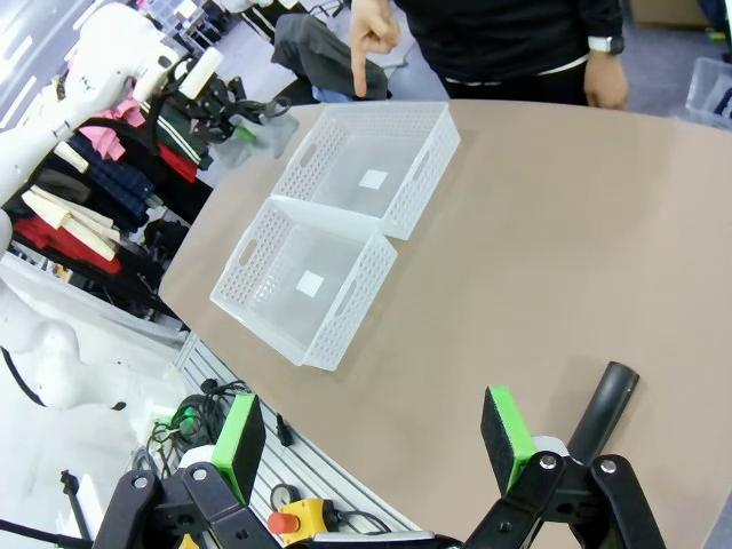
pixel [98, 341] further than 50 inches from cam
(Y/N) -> Y
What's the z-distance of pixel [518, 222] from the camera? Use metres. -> 0.503 metres
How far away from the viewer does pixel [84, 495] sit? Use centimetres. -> 94.2 centimetres
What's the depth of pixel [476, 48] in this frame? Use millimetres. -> 640 millimetres
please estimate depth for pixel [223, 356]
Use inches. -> 28.9 inches
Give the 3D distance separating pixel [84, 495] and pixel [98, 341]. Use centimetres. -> 97.1 centimetres
